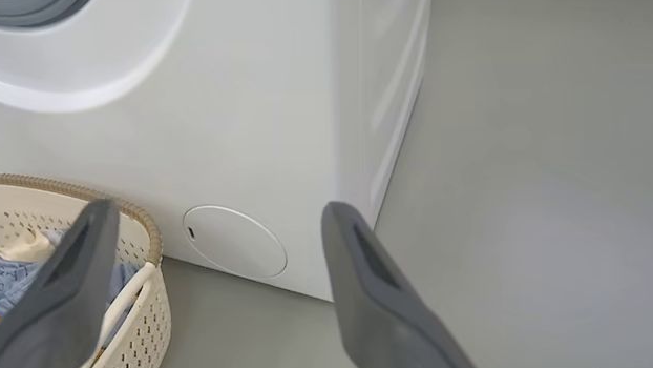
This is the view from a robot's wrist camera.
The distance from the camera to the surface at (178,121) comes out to 38.0cm.
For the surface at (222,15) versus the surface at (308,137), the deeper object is the surface at (308,137).
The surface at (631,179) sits 61.7cm from the camera.
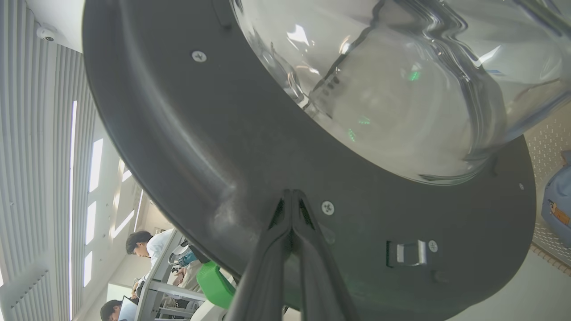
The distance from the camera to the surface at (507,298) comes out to 36.3cm.
